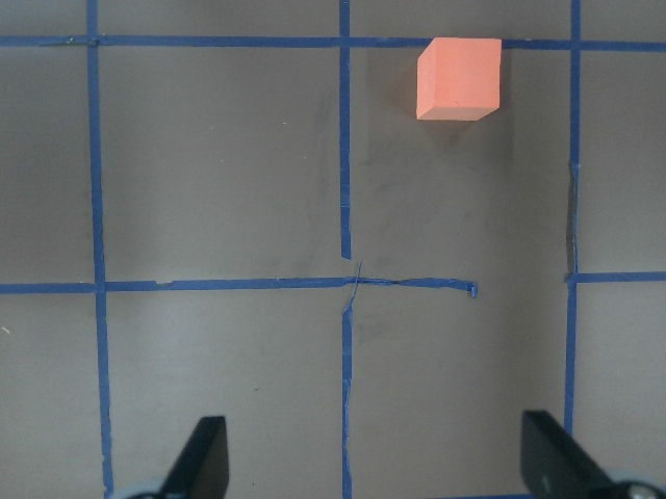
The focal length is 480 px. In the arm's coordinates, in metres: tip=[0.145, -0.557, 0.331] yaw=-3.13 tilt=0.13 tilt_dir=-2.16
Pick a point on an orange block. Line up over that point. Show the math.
Orange block: at (459, 68)
Going straight down, the gripper lands at: (326, 308)
Error right in the image ≈ 0.119 m
Error up in the image ≈ 0.218 m
Image right, in the arm's axes = (cos(yaw), sin(yaw)) = (cos(-3.13), sin(-3.13)) = (-1.000, -0.012)
Image up, in the arm's axes = (-sin(yaw), cos(yaw)) = (0.012, -1.000)
Move = error right × image right + error up × image up = 0.119 × (-1.000, -0.012) + 0.218 × (0.012, -1.000) = (-0.116, -0.219) m
Goal = tip + move = (0.145, -0.557) + (-0.116, -0.219) = (0.029, -0.776) m
Distance to move = √((-0.116)² + (-0.219)²) = 0.248 m
Lined up to begin with (within 0.02 m)? 0.248 ≥ 0.02, so no
